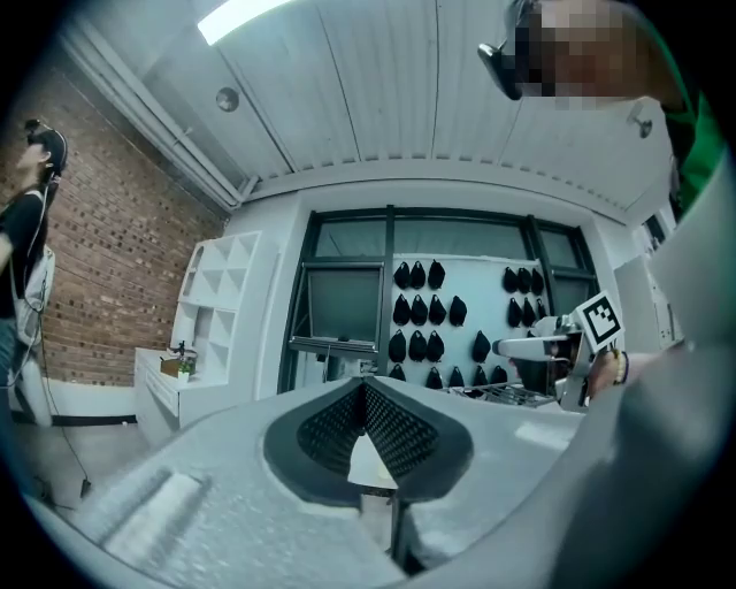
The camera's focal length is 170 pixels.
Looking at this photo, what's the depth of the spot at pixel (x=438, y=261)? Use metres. roughly 1.62 m
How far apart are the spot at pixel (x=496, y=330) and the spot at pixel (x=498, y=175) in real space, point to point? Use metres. roughly 1.57 m
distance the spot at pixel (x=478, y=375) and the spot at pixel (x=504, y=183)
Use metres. roughly 1.89 m
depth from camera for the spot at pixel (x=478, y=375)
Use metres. roughly 1.23 m
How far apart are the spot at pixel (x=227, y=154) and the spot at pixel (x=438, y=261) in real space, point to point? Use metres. roughly 2.63 m
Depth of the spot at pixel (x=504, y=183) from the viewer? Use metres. roughly 1.32 m
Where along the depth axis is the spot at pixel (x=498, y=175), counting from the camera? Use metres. roughly 1.33 m
